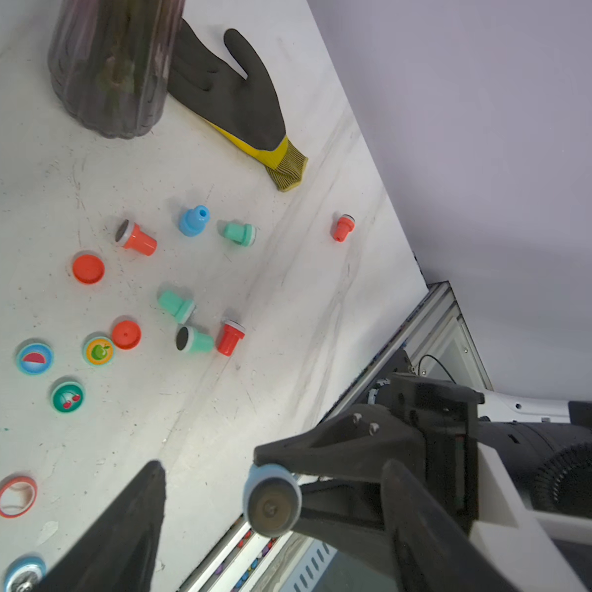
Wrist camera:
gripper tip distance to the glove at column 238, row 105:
43.1 centimetres
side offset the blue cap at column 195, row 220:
8.8 centimetres left
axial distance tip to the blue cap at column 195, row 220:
28.8 centimetres
